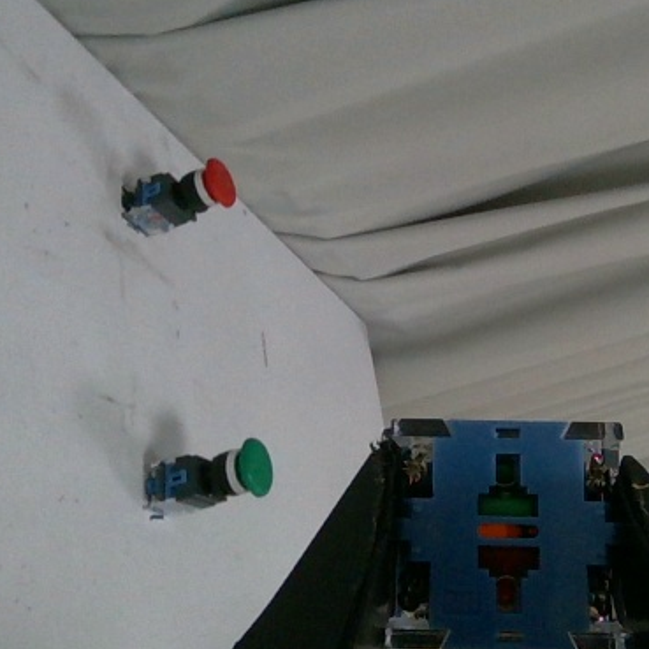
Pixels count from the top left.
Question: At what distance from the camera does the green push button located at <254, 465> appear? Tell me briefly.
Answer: Its depth is about 17.2 inches.

